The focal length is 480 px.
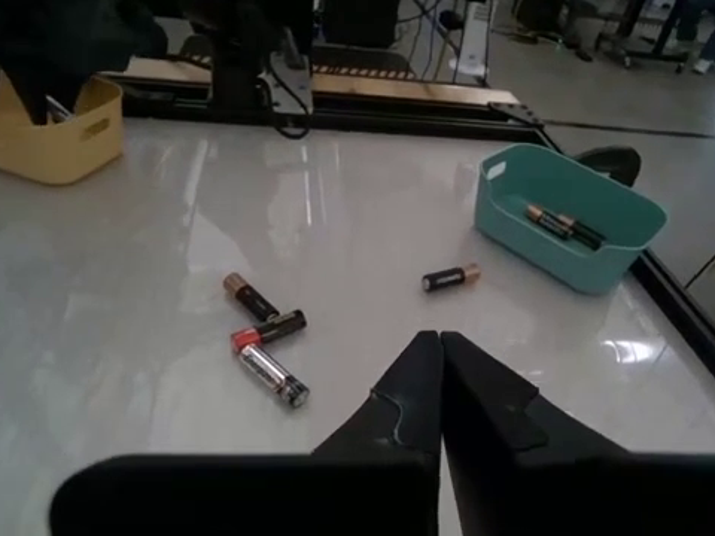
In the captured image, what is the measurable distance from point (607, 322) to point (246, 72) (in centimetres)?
43.8

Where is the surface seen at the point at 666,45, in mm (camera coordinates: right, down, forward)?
(2740, -1976, 4084)

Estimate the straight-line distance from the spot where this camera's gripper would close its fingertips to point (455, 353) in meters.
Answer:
0.017

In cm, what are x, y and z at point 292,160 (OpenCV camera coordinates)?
(-6.7, -11.3, 51.3)

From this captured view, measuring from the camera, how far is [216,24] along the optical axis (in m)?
0.479

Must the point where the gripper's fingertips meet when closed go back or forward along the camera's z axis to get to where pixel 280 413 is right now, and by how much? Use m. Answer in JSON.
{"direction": "forward", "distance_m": 0.179}

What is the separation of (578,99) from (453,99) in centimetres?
310.3

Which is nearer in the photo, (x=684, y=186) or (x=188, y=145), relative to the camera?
(x=188, y=145)

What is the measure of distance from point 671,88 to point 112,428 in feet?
15.064

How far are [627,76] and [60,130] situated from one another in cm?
441.5

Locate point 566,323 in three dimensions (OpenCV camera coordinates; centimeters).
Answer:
(16.4, 4.4, 36.8)

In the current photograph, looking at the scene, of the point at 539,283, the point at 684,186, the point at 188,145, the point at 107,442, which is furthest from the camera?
the point at 684,186

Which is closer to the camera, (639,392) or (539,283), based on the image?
(639,392)

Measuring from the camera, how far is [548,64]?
12.436ft

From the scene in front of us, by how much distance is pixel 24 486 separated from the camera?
0.244m

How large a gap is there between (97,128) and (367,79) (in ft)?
1.267

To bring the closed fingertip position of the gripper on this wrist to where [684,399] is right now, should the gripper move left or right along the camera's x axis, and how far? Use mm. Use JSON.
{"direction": "right", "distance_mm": 211}

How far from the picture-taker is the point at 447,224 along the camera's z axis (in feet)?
1.491

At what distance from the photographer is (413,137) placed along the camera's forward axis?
588mm

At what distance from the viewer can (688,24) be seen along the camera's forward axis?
3962 millimetres

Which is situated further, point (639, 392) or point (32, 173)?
point (32, 173)

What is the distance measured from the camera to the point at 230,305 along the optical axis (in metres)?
0.347

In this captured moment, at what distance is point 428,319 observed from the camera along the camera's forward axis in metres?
0.357

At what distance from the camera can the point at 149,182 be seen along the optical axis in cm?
45.2

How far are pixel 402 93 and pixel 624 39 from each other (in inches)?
178.92

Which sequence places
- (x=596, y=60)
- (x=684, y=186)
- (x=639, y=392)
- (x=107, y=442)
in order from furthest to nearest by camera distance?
(x=596, y=60) → (x=684, y=186) → (x=639, y=392) → (x=107, y=442)

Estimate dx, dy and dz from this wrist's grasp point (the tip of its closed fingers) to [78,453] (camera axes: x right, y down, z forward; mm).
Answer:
(-162, 77, 150)
